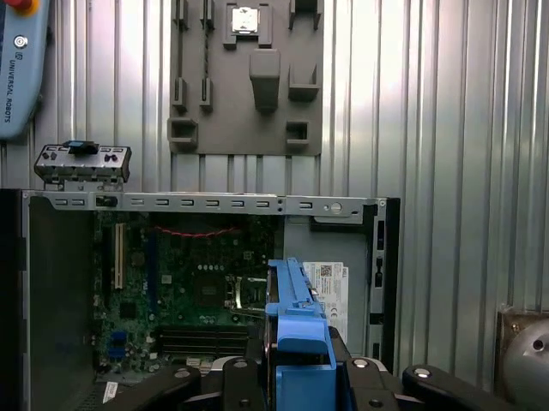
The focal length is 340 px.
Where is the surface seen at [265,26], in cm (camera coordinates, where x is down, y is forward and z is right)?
(-24.5, 44.8, -1.2)

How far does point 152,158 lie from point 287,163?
0.189 meters

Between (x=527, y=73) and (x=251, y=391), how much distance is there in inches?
22.58

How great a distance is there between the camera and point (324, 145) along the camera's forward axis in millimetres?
471

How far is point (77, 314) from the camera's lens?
41.8 centimetres

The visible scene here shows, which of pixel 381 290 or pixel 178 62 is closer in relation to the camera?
pixel 381 290

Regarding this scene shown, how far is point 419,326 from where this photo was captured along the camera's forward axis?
0.479 meters

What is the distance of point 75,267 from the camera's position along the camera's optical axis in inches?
16.07

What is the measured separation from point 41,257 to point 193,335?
215 mm

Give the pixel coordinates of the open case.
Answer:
(206,203)

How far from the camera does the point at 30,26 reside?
0.431m

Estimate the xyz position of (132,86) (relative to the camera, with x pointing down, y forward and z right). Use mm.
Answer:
(-172, 469, -198)

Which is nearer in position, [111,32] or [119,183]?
[119,183]

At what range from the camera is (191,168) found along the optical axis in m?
0.471

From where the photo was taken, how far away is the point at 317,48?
0.462m

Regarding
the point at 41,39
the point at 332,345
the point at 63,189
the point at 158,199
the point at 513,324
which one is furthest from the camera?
the point at 513,324

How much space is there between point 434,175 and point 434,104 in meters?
0.099

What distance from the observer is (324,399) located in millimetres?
113
